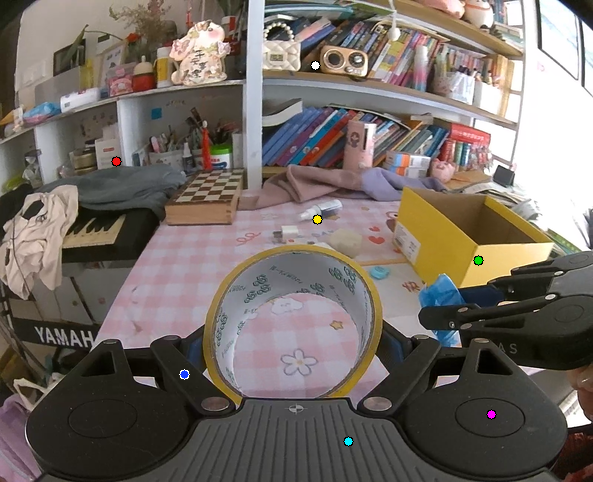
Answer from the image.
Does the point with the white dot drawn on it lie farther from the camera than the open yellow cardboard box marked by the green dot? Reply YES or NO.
YES
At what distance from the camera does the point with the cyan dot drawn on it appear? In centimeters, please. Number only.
4.8
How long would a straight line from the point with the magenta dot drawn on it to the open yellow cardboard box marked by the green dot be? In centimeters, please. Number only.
33.0
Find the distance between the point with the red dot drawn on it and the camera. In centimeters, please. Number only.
71.6
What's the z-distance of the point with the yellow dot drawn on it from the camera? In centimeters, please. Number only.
59.2
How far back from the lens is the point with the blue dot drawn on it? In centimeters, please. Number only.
7.1
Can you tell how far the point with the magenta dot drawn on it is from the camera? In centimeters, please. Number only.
4.6
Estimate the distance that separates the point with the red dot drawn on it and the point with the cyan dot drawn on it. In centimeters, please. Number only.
95.5
